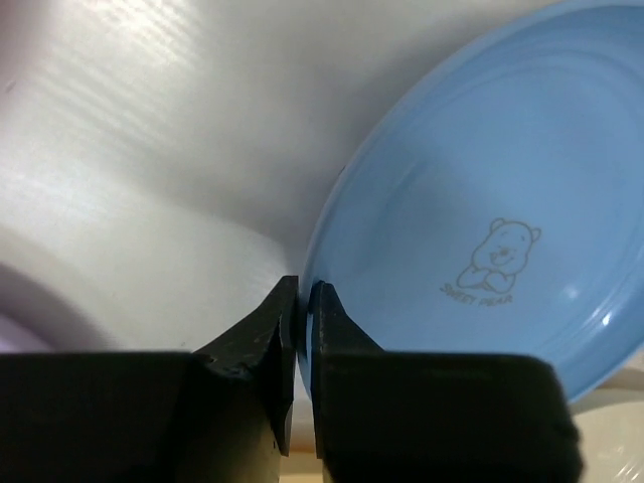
How far off is pixel (6, 325) from whoever took this picture (centimetres)? Answer: 14 centimetres
Quick one: depth of pixel (529, 103) (centimetres)? Answer: 15 centimetres
Does pixel (572, 391) or pixel (209, 348) sit farther from the camera? Answer: pixel (572, 391)
I'd like the distance from the camera to pixel (292, 21). (Unit: centimetres) Answer: 13 centimetres
Am I right that pixel (639, 127) is closer to the camera than pixel (219, 130), or not? Yes or no? Answer: no
